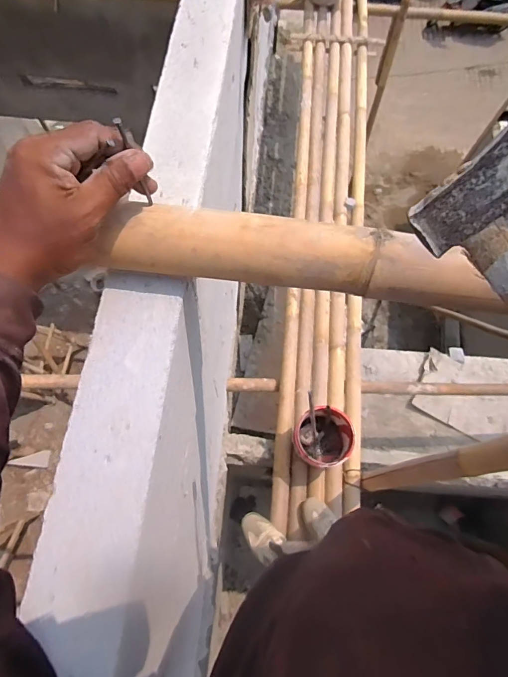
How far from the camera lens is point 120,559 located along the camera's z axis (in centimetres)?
29.0

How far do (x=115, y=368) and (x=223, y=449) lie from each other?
1214 mm

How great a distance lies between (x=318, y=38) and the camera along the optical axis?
199.8 centimetres

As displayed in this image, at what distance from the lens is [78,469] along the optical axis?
0.312m

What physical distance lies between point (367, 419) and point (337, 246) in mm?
1896

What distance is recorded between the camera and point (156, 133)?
17.02 inches

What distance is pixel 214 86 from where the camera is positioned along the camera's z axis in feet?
1.524

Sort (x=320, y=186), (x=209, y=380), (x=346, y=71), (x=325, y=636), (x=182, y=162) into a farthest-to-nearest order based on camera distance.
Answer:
(x=346, y=71)
(x=320, y=186)
(x=209, y=380)
(x=182, y=162)
(x=325, y=636)

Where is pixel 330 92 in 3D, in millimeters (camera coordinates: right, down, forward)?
(367, -1183, 1907)

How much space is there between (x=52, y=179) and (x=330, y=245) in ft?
0.688

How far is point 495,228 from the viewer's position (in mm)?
212

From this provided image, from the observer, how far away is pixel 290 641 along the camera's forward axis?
251 millimetres

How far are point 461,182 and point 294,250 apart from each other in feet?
0.465

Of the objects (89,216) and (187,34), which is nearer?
(89,216)

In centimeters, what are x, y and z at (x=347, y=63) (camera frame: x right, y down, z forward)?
(46.2, -136.0, 196.5)

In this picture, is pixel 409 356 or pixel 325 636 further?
pixel 409 356

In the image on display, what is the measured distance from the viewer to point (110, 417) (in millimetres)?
327

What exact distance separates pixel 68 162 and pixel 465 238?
25.9 cm

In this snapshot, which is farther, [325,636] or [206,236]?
[206,236]

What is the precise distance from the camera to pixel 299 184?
5.783ft

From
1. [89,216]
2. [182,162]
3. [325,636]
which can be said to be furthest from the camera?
[182,162]

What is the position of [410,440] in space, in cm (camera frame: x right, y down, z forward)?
(79.5, 51.9, 202.1)

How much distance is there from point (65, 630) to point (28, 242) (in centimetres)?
26.7
